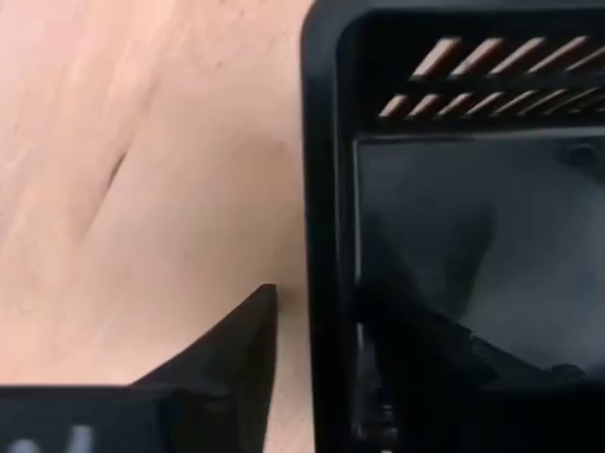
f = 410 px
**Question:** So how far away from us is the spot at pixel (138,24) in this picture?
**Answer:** 9.5 centimeters.

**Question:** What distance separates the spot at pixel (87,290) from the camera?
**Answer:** 10.4 centimeters.

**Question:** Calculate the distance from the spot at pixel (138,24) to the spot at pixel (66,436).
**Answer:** 9.2 centimeters.

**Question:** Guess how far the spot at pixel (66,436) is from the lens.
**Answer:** 3.5 centimeters.

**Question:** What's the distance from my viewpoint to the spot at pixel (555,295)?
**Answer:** 11.0 centimeters.

